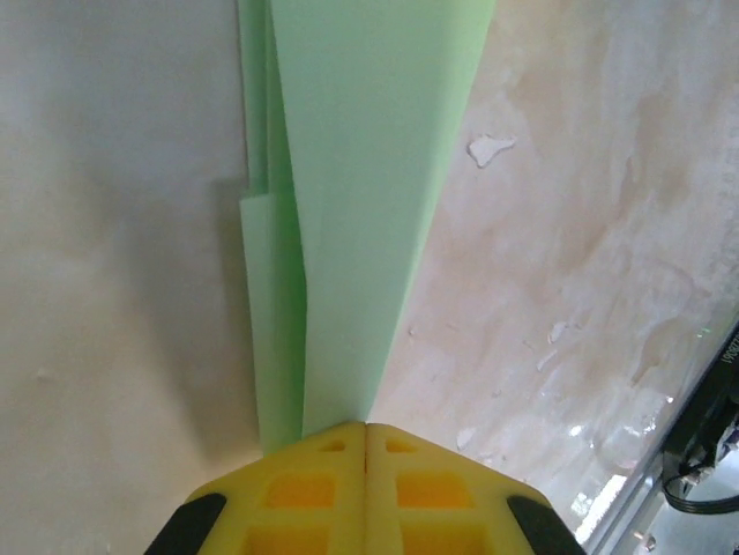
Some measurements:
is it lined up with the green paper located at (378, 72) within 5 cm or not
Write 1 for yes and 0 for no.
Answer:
0
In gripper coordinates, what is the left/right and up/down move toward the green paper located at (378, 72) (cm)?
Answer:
0.2 cm to the right, 7.0 cm up
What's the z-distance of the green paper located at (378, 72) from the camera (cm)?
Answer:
7.2 cm
